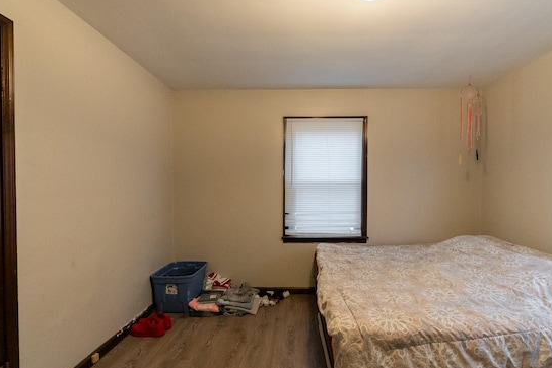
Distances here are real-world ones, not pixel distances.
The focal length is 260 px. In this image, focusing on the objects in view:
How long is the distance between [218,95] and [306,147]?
3.92ft

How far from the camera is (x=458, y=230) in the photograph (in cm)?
292

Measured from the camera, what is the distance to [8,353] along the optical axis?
1387 mm

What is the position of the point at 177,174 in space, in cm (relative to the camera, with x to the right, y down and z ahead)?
(-116, -10, 321)

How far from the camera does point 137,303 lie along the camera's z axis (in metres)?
2.45

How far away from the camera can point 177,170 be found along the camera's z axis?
321 cm

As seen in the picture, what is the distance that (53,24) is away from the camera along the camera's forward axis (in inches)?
66.8

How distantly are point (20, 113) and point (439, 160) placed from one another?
3.55 m

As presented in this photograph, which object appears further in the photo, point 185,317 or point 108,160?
point 185,317

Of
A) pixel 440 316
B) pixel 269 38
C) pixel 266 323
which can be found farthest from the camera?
pixel 266 323

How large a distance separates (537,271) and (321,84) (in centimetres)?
247

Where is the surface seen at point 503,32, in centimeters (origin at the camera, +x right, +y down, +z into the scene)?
(165, -109, 181)

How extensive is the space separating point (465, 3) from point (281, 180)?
2155 mm

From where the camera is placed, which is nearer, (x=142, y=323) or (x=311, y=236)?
(x=142, y=323)

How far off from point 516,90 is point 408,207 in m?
1.52

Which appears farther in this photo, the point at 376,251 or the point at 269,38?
the point at 376,251

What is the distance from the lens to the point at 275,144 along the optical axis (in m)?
3.10

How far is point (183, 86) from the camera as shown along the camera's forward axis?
10.2ft

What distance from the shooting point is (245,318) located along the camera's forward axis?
8.15ft

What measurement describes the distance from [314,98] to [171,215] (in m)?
2.15

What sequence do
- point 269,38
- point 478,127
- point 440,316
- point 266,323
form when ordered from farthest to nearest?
point 478,127 → point 266,323 → point 269,38 → point 440,316

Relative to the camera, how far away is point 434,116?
9.65ft

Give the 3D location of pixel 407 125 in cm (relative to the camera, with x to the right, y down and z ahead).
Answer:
(154, -68, 297)
